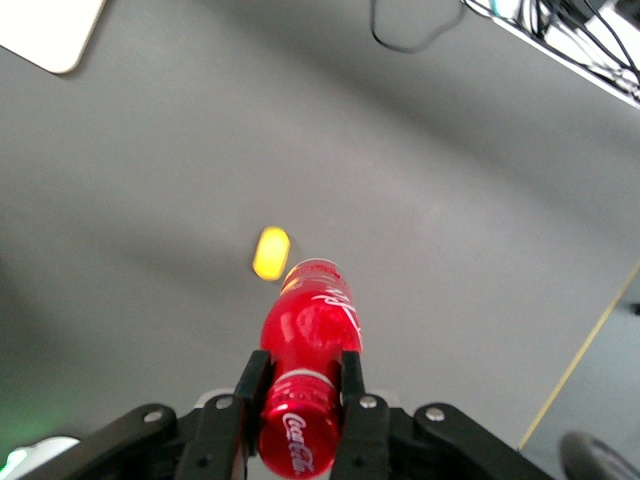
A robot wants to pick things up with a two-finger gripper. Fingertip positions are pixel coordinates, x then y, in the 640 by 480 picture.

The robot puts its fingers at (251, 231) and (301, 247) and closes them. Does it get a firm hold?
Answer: Yes

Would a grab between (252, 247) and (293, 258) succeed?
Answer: Yes

